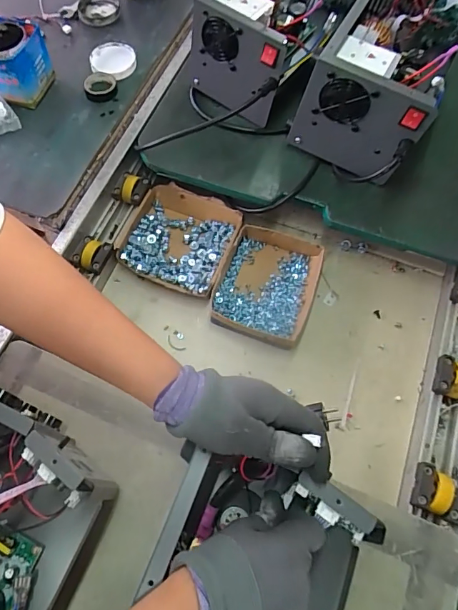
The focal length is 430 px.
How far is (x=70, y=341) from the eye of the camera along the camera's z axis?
34.2 centimetres

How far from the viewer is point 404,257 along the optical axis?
752 millimetres

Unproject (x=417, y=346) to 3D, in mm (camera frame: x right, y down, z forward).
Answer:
(275, 60, 691)

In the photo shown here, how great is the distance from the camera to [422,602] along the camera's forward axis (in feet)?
1.636

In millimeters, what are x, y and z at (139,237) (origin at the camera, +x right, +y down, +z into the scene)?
(-154, -116, 717)

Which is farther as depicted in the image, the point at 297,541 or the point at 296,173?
the point at 296,173

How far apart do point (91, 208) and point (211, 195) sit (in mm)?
201

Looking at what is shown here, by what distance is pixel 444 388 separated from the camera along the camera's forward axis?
2.046 feet

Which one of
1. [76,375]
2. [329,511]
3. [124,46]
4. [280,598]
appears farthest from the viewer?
[124,46]

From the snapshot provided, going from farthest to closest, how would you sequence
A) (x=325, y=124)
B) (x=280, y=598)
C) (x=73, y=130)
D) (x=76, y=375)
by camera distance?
(x=73, y=130) → (x=325, y=124) → (x=76, y=375) → (x=280, y=598)

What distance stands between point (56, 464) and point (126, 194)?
1.567 feet

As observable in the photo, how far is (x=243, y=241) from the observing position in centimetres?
73.1

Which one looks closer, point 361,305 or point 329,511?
point 329,511

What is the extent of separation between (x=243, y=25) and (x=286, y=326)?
17.69 inches

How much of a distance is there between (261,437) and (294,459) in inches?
1.21

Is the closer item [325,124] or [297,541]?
[297,541]

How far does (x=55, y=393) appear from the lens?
548 millimetres

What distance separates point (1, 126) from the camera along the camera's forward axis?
0.701 meters

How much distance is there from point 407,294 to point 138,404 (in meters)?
0.458

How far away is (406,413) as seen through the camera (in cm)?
65.0

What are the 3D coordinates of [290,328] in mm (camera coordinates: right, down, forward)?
(90, 34, 682)

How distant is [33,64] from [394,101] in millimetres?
579

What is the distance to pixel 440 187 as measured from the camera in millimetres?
716
